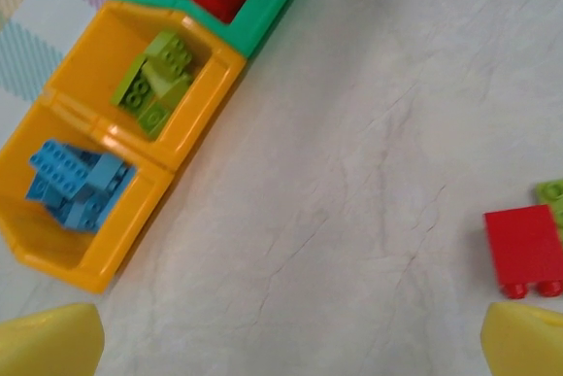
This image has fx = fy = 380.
Prompt: right or left: to end up in the horizontal centre of the frame, which way does the blue brick @ (57, 165) move?
Response: Right

Prompt: Does the blue brick @ (57, 165) have a width below 20mm? Write 1 for yes and 0 for no.
Response: 0

